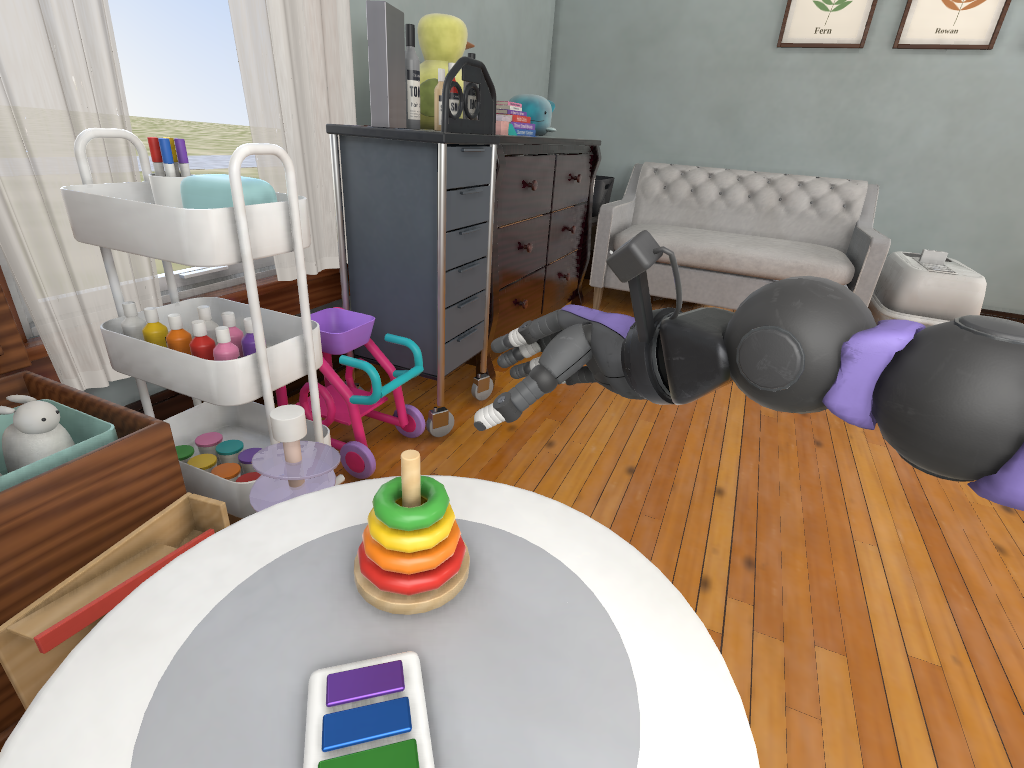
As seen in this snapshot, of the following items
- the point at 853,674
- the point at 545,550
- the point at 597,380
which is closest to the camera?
the point at 597,380

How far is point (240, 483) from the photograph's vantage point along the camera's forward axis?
3.521 ft

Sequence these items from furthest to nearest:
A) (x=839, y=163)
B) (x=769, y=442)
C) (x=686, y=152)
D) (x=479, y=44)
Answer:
(x=686, y=152), (x=839, y=163), (x=479, y=44), (x=769, y=442)

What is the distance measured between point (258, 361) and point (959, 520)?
1820 mm

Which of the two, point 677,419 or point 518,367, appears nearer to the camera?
point 518,367

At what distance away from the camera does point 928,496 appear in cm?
154.6

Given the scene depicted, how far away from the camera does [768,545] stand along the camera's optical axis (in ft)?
4.300

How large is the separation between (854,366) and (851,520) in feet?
4.716

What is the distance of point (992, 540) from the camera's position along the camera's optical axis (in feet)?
4.542

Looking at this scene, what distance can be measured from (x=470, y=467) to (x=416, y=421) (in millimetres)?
227

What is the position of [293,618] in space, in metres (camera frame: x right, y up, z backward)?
(-0.205, -0.220, -0.496)

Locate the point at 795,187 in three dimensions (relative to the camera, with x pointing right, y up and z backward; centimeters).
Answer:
(147.8, 102.4, -275.1)

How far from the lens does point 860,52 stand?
2627 mm

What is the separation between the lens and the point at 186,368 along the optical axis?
990 mm

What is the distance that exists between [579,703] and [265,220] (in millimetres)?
909

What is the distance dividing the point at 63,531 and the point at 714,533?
131.0cm

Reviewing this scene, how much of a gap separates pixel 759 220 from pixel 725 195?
0.740 ft

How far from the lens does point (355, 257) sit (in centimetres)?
156.1

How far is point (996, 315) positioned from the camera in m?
2.788

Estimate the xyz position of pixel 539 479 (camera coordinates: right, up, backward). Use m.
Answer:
(0.078, -0.271, -1.497)

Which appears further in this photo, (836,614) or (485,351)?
(485,351)

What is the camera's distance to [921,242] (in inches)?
110.61
